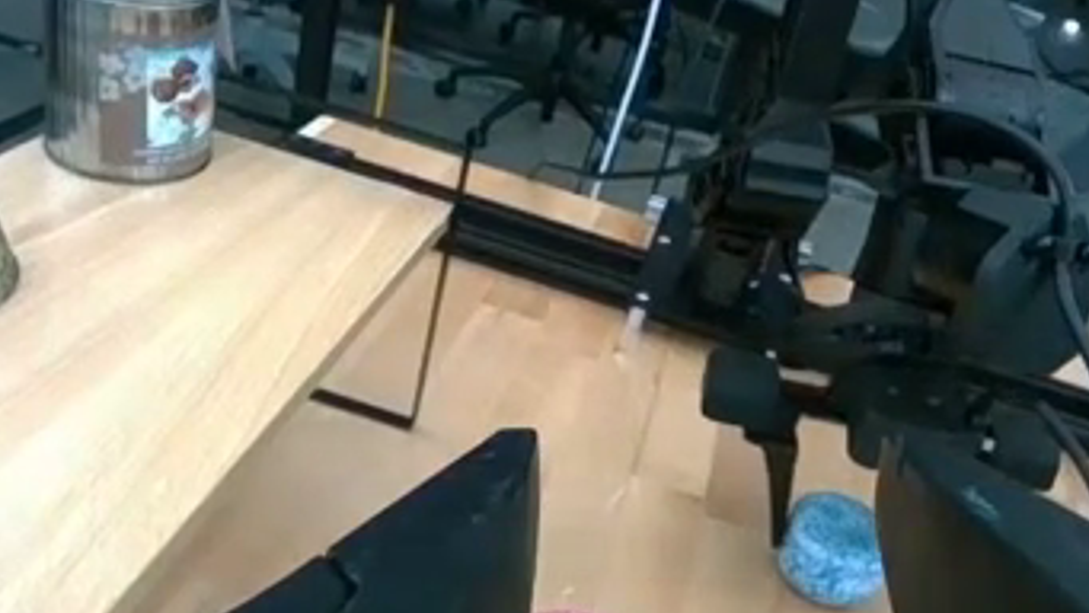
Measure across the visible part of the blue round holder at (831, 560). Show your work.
Physical span ≈ 6.2 cm
Edge pixels: (830, 493), (830, 605)
Span in pixels = 605 - 493 = 112 px
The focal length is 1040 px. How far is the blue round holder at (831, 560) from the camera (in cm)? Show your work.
Depth = focal length * physical span / span in pixels = 1040 * 6.2 / 112 = 57.6 cm
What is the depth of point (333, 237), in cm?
49.4
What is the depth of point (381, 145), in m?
0.92
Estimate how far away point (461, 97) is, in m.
3.31
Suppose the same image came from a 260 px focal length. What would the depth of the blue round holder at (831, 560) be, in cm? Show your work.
Depth = focal length * physical span / span in pixels = 260 * 6.2 / 112 = 14.4 cm
